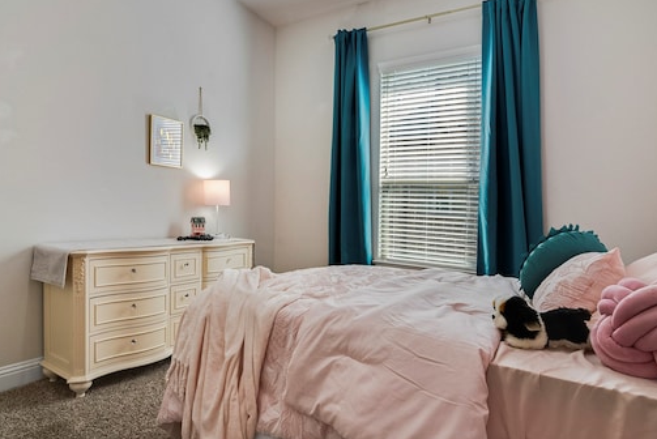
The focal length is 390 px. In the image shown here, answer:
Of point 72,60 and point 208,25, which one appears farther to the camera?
point 208,25

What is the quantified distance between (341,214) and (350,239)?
254mm

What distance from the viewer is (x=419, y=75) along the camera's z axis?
141 inches

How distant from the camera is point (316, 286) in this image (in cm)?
175

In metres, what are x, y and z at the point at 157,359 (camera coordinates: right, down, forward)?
(-1.12, 0.92, 2.45)

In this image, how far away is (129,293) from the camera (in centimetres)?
231

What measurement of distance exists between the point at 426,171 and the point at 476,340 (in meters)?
2.64

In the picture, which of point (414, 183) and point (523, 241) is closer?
point (523, 241)

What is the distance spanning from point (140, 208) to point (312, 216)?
1749mm

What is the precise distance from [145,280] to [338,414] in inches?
69.2

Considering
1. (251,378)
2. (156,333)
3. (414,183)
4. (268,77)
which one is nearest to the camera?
(251,378)

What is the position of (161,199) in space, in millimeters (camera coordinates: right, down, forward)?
(-1358, -162, 3073)

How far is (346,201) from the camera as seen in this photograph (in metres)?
3.72

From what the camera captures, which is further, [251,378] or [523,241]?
[523,241]

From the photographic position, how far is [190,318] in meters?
1.59

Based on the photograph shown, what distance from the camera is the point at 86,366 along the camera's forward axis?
2.09m

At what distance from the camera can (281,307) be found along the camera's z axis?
1396 mm

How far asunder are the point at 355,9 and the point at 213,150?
1.98 m

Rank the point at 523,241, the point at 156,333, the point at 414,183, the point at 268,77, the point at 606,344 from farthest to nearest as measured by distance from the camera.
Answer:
1. the point at 268,77
2. the point at 414,183
3. the point at 523,241
4. the point at 156,333
5. the point at 606,344

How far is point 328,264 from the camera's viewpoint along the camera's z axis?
12.7 feet

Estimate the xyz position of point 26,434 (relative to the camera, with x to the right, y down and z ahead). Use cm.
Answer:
(-140, 100, 170)

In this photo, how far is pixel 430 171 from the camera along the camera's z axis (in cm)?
354

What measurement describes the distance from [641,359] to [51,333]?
2781 millimetres
